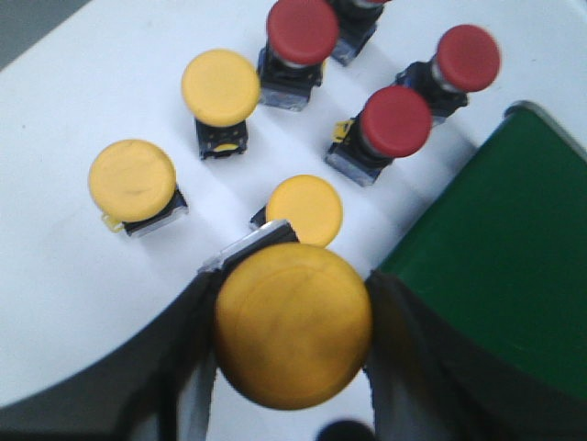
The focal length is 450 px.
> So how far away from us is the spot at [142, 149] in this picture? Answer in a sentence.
The distance between the camera and the spot at [142, 149] comes out to 8.3 inches.
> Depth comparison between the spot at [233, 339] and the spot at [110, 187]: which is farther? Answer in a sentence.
Comparing the spot at [233, 339] with the spot at [110, 187], the object at greater depth is the spot at [110, 187].
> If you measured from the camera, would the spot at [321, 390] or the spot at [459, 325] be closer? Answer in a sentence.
The nearer to the camera, of the spot at [321, 390] and the spot at [459, 325], is the spot at [321, 390].
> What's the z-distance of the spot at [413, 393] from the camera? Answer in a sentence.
The spot at [413, 393] appears at a camera distance of 3.4 inches.
